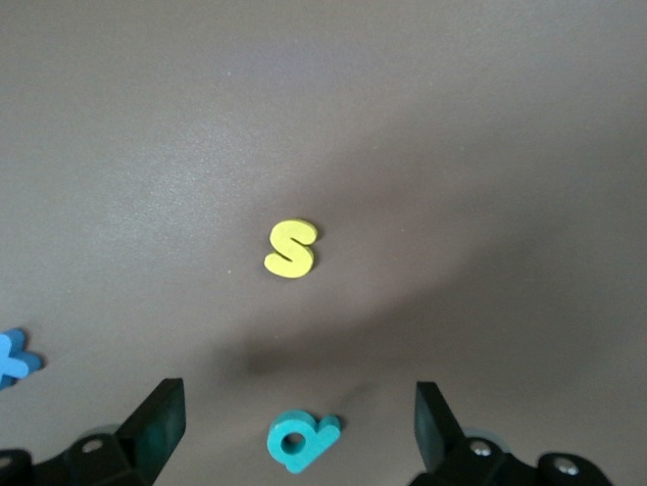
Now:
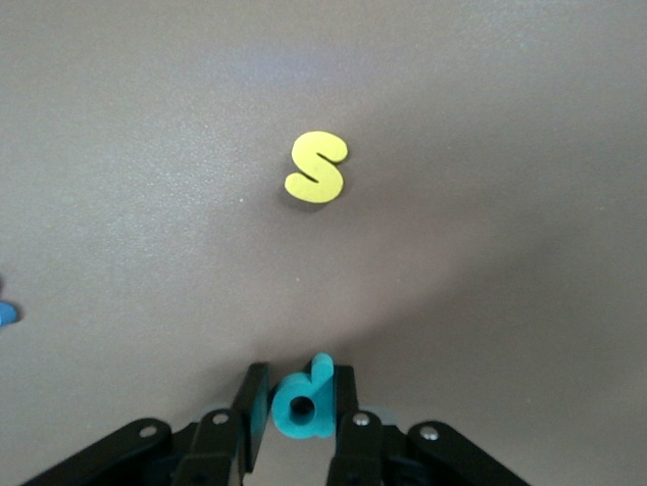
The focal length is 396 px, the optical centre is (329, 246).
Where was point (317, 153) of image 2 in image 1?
[291, 238]
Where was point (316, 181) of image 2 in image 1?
[290, 260]
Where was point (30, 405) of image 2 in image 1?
[51, 438]
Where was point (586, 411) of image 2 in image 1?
[521, 447]
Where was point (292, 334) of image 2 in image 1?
[272, 381]
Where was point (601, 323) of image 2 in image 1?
[533, 374]
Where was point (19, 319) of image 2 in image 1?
[43, 366]
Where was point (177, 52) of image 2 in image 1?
[175, 151]
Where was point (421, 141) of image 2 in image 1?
[379, 224]
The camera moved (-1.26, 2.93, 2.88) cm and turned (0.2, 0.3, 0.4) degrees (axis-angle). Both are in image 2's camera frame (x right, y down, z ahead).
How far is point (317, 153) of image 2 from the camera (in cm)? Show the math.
In image 1: (291, 238)
Lens distortion: small
Without the rotation = (291, 238) rotated by (-0.2, -0.3, -0.4) degrees = (289, 240)
Disparity in y = 240 - 153 = 87 px
Pixels from centre = 240 - 246 = -6 px
Depth = (focal length * move down - pixels from centre * move ahead) / disparity = (396 * 2.93 - (-6) * 2.88) / 87 = (1160.28 - (-17.28)) / 87 = 1177.56 / 87 = 13.5 cm
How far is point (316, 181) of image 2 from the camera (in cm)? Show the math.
In image 1: (290, 260)
Lens distortion: small
Without the rotation = (290, 260) rotated by (-0.2, -0.3, -0.4) degrees = (288, 262)
Disparity in y = 262 - 181 = 81 px
Pixels from centre = 262 - 246 = 16 px
Depth = (focal length * move down - pixels from centre * move ahead) / disparity = (396 * 2.93 - 16 * 2.88) / 81 = (1160.28 - 46.08) / 81 = 1114.2 / 81 = 13.8 cm
